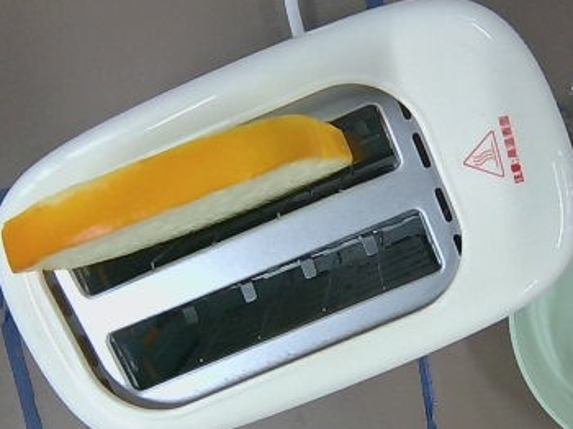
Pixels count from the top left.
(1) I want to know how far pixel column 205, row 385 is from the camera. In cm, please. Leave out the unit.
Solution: 30.1
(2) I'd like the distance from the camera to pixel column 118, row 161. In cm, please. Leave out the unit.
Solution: 28.6
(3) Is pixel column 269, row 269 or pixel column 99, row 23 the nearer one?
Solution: pixel column 269, row 269
